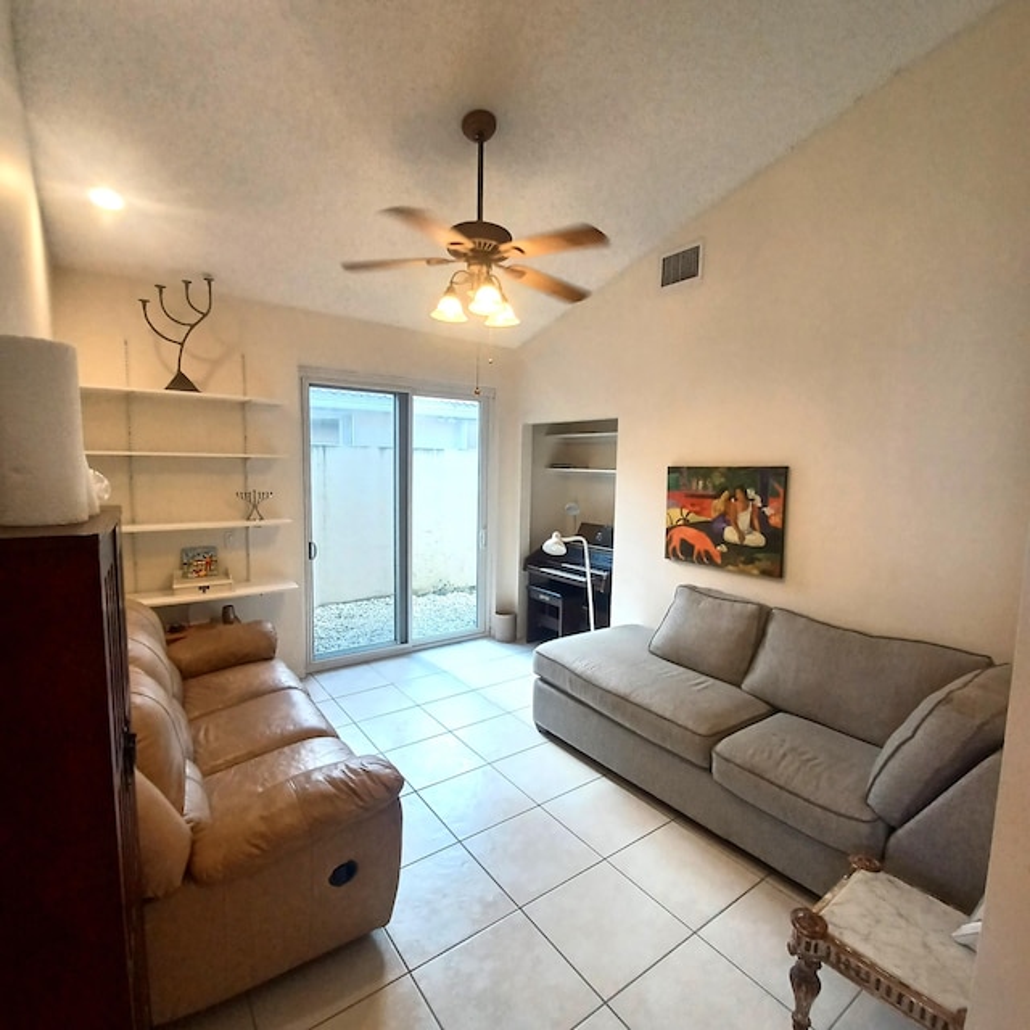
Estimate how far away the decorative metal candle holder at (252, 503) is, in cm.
376.4
